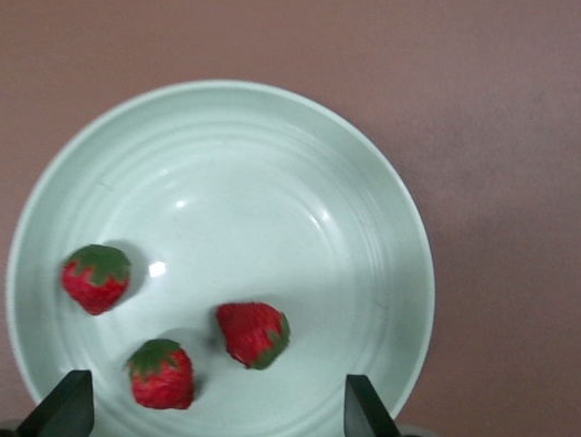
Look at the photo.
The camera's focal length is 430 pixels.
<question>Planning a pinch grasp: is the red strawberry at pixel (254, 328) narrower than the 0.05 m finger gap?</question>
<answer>Yes</answer>
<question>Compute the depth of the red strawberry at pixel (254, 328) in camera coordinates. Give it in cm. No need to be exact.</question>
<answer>20</answer>
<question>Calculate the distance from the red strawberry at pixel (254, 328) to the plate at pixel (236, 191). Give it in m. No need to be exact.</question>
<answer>0.07</answer>
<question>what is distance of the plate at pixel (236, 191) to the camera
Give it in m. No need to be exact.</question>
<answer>0.22</answer>
